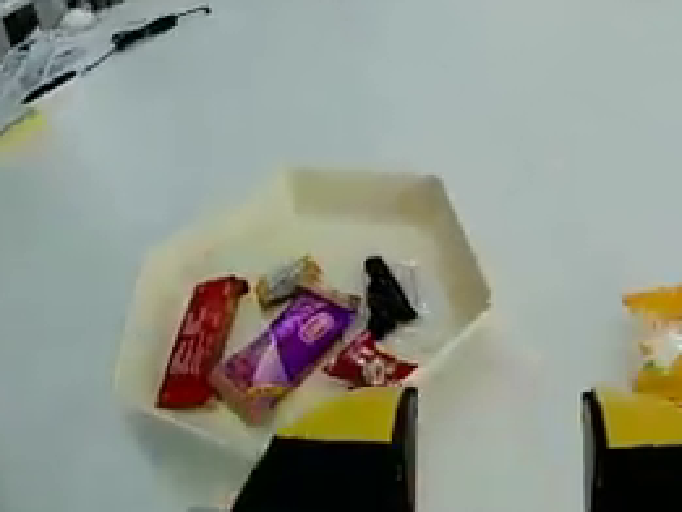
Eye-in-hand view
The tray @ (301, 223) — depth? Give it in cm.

36.5 centimetres

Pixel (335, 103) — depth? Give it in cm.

51.4 centimetres

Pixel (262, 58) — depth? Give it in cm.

67.4 centimetres

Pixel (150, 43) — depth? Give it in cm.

92.2 centimetres

